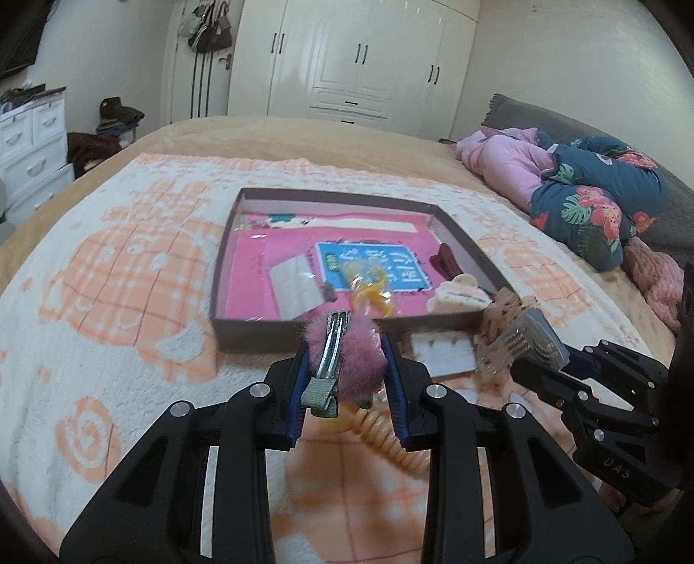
The distance between the lens and the fluffy pink hair clip at (347, 356) is 9.2 cm.
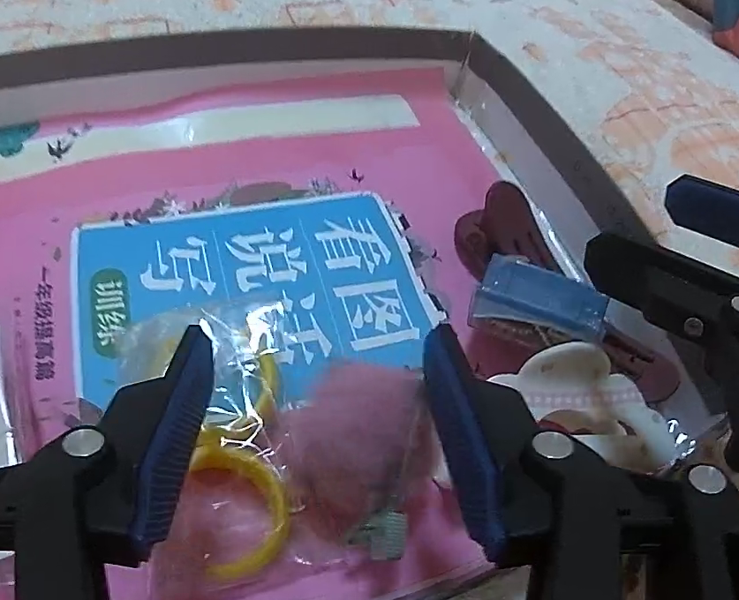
The distance between the lens and the pink fluffy pompom clip at (361, 451) is 13.4 cm.
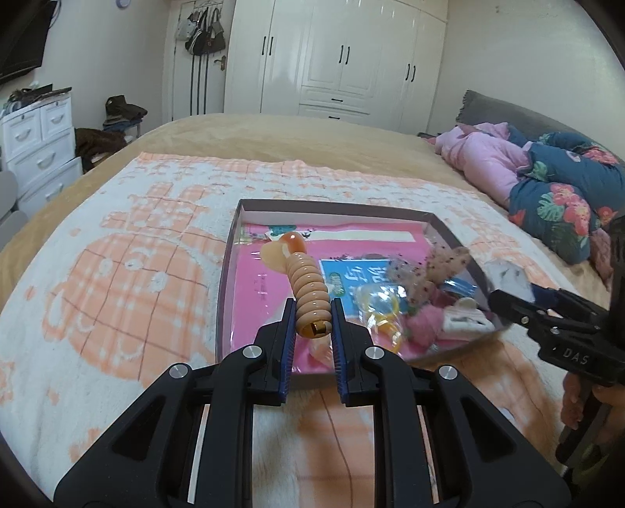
The distance between the lens and the surface at (314, 390) is 16.0 cm.
